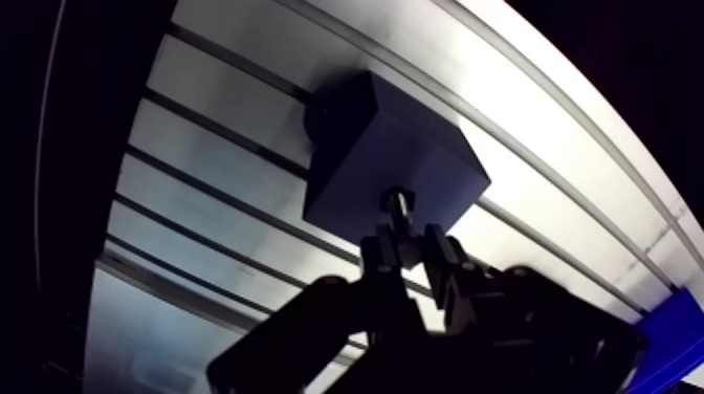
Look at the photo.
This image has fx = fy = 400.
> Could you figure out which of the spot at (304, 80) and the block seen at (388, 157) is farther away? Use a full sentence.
When the spot at (304, 80) and the block seen at (388, 157) are compared by camera distance, the farther is the spot at (304, 80).
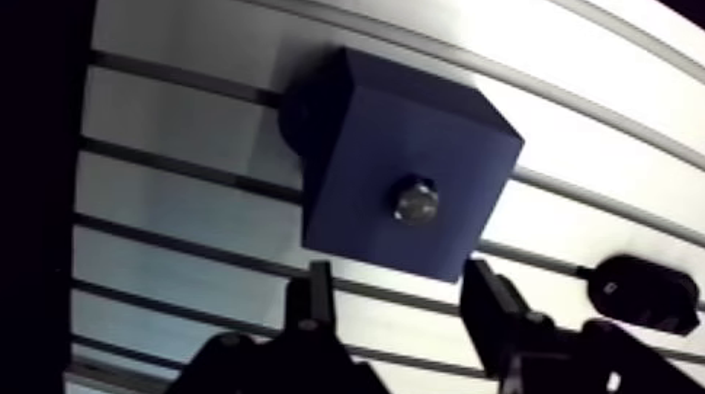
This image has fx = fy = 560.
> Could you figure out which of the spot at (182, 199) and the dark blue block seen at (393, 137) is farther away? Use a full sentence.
When the spot at (182, 199) and the dark blue block seen at (393, 137) are compared by camera distance, the farther is the spot at (182, 199).
